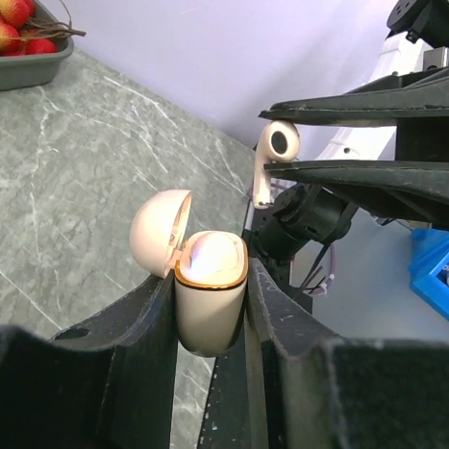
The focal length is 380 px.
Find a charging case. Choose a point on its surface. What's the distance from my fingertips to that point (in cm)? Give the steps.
Where the fingertips would meet: at (215, 265), depth ~ 14.9 cm
Charging case: at (209, 297), depth ~ 10.6 cm
Forward = object depth - fingertip depth = 10.6 - 14.9 = -4.3 cm
Right of the fingertips ~ 0.0 cm
Down from the fingertips ~ 0.4 cm
Distance = sqrt(forward**2 + right**2 + down**2) = sqrt((-4.3)**2 + 0.0**2 + 0.4**2) = 4.3 cm
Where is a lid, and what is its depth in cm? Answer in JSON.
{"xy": [160, 222], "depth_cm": 10.8}
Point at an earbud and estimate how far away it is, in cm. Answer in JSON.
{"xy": [280, 140], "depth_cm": 12.4}
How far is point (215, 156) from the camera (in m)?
0.660
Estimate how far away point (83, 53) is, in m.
0.661
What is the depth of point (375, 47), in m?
0.623
